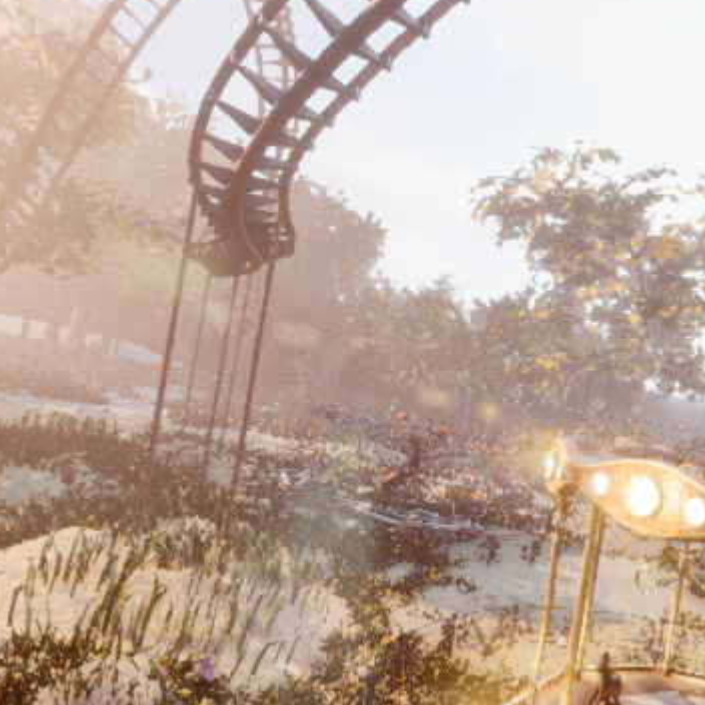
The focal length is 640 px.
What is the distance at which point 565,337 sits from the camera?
75.9 metres

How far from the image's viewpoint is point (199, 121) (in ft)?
44.5

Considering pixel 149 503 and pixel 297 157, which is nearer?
pixel 297 157

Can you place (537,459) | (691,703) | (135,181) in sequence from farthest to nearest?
(135,181) > (537,459) > (691,703)

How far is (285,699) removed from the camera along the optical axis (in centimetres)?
1036

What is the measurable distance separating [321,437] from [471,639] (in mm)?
31887

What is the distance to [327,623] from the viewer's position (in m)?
14.6

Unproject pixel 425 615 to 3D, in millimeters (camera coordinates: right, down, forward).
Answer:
(1827, 6510, 15528)

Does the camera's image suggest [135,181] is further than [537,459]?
Yes

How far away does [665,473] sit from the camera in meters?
5.62

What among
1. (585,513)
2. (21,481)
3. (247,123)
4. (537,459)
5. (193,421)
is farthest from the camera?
(537,459)

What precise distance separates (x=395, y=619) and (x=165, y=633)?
18.8ft

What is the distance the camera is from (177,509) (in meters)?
22.0

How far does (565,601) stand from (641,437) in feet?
129

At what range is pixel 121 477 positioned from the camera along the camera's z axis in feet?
81.6

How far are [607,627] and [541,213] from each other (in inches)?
1606

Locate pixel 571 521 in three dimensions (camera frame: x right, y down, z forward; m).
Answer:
(11.40, 8.81, 32.51)

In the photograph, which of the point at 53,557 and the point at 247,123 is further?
the point at 53,557

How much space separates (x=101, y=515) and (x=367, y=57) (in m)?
16.0

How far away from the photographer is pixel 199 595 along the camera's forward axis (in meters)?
13.7

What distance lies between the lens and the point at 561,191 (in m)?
47.4

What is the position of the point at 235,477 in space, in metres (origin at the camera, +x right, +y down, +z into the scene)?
(-2.86, 3.12, 15.86)

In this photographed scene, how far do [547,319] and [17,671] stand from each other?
52.3m
